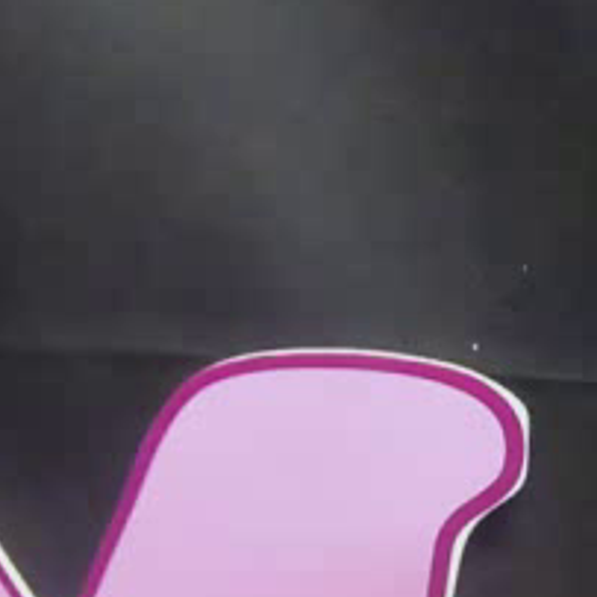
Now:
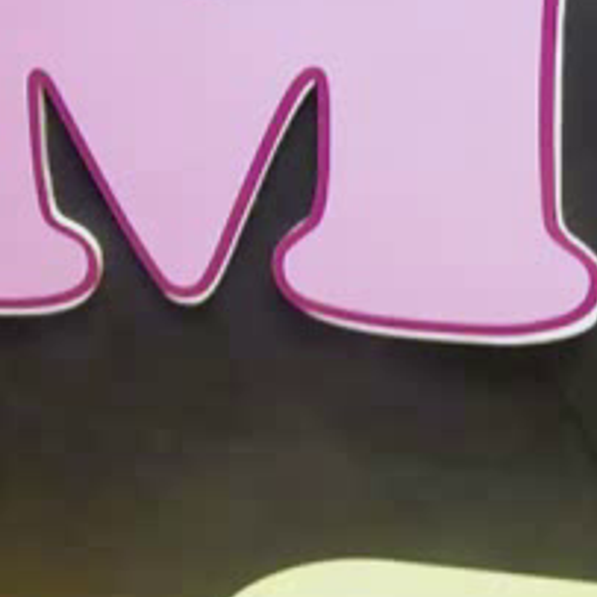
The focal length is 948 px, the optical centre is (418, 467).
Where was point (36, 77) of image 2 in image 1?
out of view
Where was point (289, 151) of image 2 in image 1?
out of view
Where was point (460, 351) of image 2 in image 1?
out of view
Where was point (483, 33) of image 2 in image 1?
out of view
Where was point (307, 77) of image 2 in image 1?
out of view
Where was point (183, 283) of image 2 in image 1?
out of view
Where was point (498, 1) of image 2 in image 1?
out of view
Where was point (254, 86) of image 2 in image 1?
out of view
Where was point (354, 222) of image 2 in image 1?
out of view
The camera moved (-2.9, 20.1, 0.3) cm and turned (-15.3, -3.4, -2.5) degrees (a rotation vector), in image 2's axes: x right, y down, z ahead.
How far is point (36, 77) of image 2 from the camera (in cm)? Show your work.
Same point in image 1: out of view, so can't triangulate
Depth by eye ~ 36.9 cm
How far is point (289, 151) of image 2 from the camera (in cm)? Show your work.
Same point in image 1: out of view, so can't triangulate
Depth by eye ~ 37.7 cm
